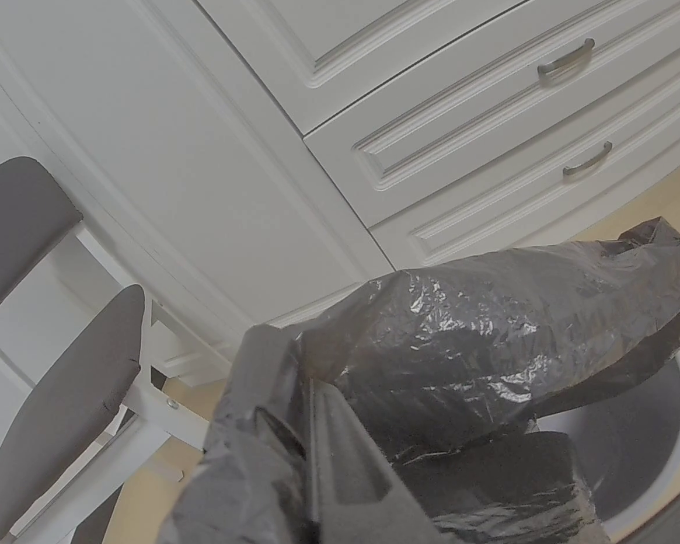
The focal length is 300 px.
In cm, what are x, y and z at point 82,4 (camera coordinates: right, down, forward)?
(-37.5, -38.8, 23.7)

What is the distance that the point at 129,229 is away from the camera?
50.4 centimetres

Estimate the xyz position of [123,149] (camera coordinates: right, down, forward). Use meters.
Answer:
(-0.362, -0.198, 0.400)

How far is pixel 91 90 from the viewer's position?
328 millimetres

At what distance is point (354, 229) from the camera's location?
0.513m

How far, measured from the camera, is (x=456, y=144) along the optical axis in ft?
1.351

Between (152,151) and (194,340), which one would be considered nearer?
(152,151)

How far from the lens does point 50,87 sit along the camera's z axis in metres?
0.309

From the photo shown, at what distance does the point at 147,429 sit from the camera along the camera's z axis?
0.251 m

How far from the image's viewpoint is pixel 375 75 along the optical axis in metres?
0.354

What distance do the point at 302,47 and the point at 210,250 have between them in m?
0.388

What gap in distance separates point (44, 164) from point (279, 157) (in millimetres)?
494

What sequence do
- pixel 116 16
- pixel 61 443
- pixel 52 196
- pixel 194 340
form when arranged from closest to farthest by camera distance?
pixel 61 443
pixel 116 16
pixel 52 196
pixel 194 340

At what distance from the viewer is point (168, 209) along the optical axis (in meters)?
0.479

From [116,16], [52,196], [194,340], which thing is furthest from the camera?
[194,340]

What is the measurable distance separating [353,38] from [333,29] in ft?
0.095

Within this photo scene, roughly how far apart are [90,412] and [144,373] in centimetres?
6.8

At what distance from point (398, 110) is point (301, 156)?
15.6 centimetres

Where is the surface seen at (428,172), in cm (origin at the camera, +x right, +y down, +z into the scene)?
(13.8, -14.7, 43.9)

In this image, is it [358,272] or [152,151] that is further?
[358,272]

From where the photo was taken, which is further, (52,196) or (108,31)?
(52,196)

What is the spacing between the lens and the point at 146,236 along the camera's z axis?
0.516 metres

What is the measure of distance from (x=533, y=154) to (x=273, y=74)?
420mm
